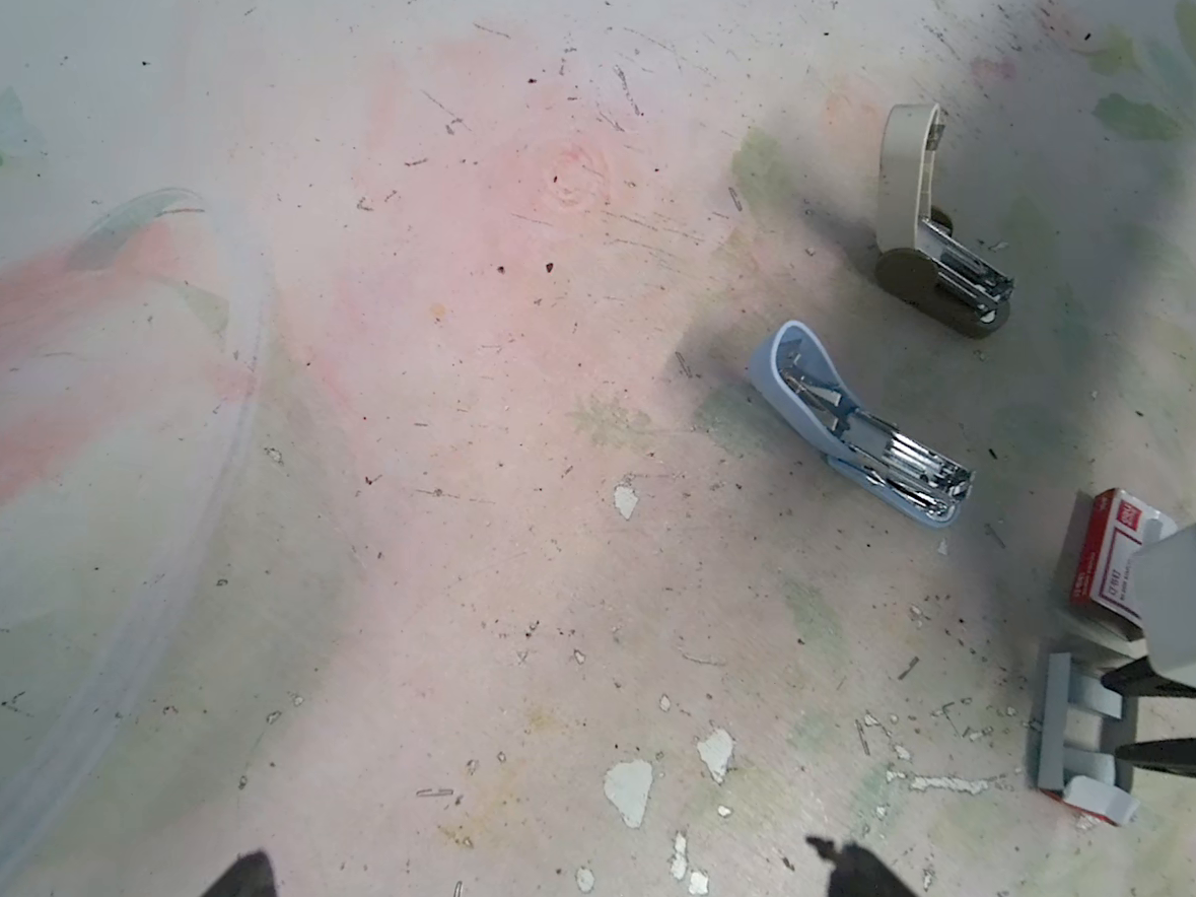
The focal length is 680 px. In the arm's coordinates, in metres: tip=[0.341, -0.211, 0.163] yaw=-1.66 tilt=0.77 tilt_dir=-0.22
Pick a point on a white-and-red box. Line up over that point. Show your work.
White-and-red box: at (1125, 525)
Spot straight below the gripper: (484, 778)
Error right in the image ≈ 0.268 m
Error up in the image ≈ 0.089 m
Image right, in the arm's axes = (cos(yaw), sin(yaw)) = (cos(-1.66), sin(-1.66)) = (-0.089, -0.996)
Image up, in the arm's axes = (-sin(yaw), cos(yaw)) = (0.996, -0.089)
Move = error right * image right + error up * image up = 0.268 * (-0.089, -0.996) + 0.089 * (0.996, -0.089) = (0.065, -0.275) m
New position = tip + move = (0.341, -0.211) + (0.065, -0.275) = (0.406, -0.486) m
Length of the move = sqrt(0.065^2 + (-0.275)^2) = 0.283 m
Lined up already (within 0.02 m)? 0.283 >= 0.02, so no
